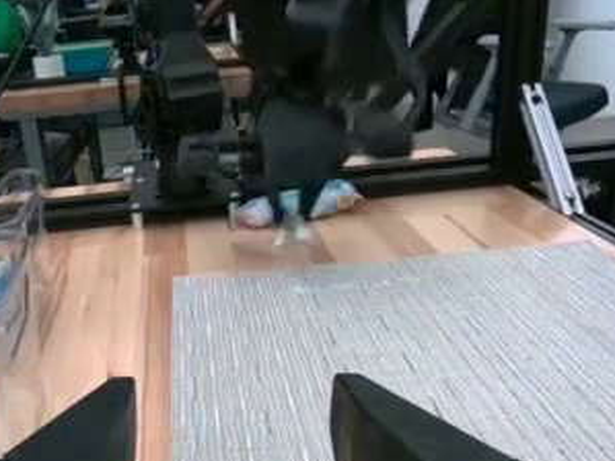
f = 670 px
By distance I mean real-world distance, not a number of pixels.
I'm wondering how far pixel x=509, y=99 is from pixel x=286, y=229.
Around 11.3 in.
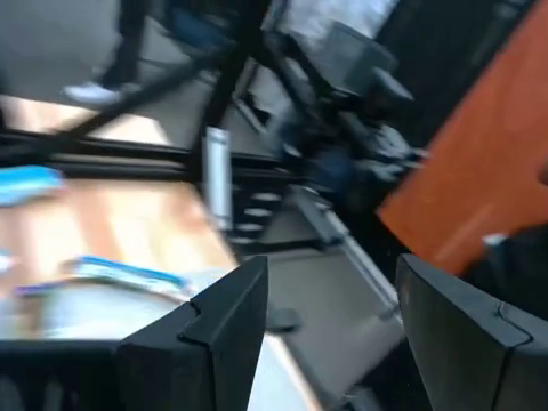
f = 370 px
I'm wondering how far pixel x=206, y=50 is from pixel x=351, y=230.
Around 80.1 in.
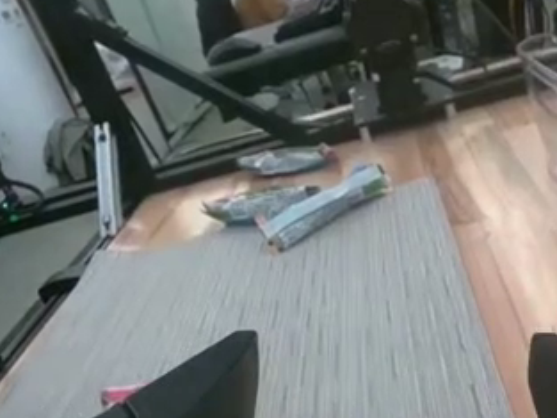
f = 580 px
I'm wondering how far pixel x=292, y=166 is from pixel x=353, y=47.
Around 6.0 in.
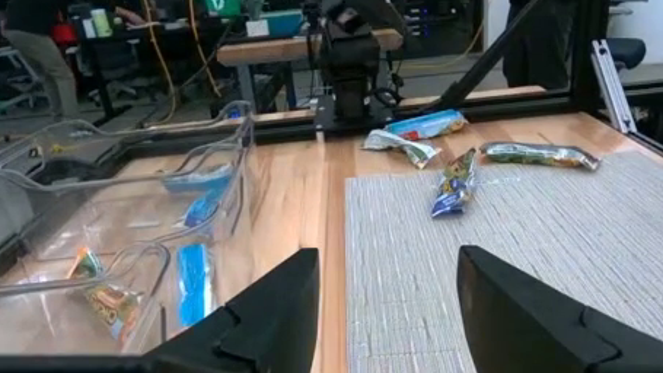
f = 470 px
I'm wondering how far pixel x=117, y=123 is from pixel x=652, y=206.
Around 160.9 in.
